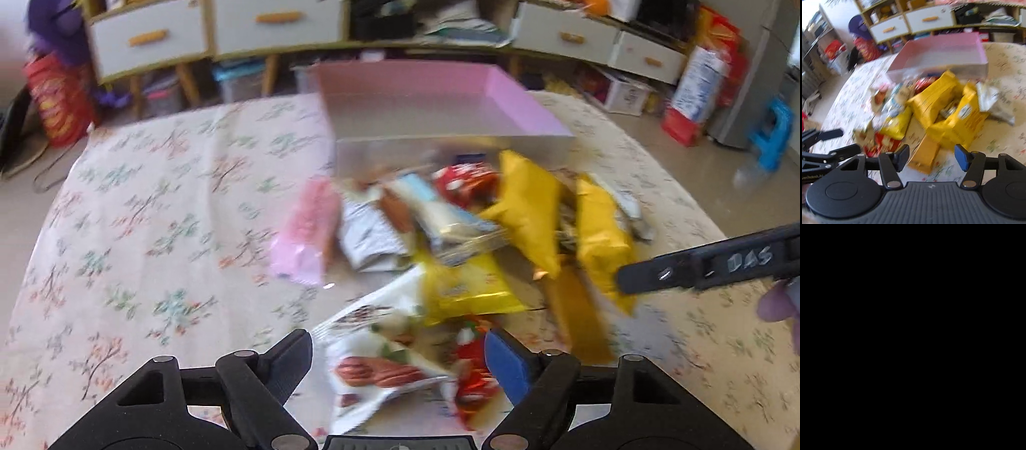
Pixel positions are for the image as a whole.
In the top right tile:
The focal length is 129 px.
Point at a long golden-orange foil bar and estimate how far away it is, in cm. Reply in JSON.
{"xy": [925, 155], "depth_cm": 20.1}
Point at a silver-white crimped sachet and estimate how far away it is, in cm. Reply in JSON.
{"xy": [993, 105], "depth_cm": 18.3}
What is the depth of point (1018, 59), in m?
0.289
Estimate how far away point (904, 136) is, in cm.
22.7
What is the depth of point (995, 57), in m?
0.312
